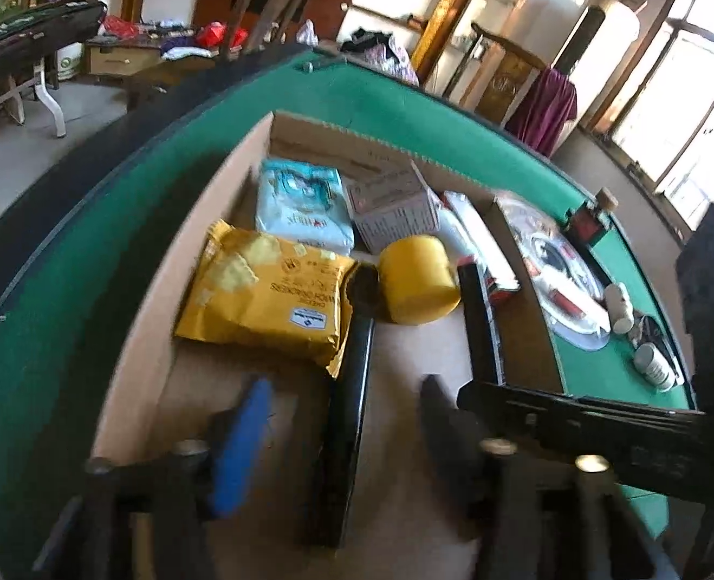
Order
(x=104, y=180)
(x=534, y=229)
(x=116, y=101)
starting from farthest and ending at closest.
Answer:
1. (x=116, y=101)
2. (x=534, y=229)
3. (x=104, y=180)

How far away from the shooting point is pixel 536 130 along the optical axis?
1.054 m

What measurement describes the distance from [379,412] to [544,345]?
112 millimetres

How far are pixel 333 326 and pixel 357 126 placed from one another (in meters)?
0.293

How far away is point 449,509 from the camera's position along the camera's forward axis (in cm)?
13.0

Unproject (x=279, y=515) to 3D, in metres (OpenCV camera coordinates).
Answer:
(-0.029, 0.087, 0.105)

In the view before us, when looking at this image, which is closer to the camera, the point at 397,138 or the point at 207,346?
the point at 207,346

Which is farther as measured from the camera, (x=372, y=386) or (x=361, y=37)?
(x=361, y=37)

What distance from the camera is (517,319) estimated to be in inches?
8.19

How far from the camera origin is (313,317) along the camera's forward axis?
134mm

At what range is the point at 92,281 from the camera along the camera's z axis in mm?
132

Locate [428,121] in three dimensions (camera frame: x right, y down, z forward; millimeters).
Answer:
(111, -260, 459)

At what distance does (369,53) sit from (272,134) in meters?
1.737

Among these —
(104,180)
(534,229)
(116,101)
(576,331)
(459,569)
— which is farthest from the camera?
(116,101)

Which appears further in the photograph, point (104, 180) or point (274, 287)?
point (104, 180)

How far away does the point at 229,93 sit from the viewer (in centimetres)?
30.0

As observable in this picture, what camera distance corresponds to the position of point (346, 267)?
155mm

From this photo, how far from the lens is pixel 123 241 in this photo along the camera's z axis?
15.3cm

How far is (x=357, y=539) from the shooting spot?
0.109 meters

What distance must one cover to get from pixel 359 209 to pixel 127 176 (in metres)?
0.164

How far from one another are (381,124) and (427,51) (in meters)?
1.886

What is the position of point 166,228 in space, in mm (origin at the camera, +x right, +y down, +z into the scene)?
(-111, -36, 169)

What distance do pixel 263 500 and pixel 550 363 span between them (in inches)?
6.62
